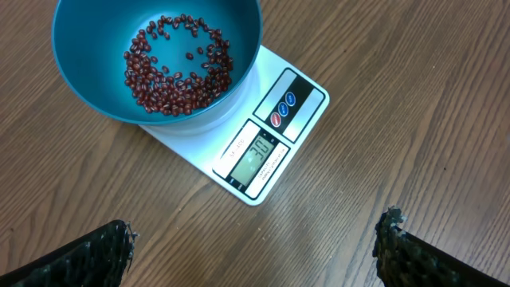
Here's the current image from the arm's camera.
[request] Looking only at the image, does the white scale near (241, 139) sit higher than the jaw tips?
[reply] yep
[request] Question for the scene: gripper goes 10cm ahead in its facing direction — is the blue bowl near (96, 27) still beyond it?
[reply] yep
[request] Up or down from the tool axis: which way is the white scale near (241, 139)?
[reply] down
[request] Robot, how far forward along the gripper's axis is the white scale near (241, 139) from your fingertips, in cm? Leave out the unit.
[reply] 17.5
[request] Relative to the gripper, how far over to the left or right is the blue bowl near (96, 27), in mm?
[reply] 148 to the left
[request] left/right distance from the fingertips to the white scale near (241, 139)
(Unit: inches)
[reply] 0.6 to the left
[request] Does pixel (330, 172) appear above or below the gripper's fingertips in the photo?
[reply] above
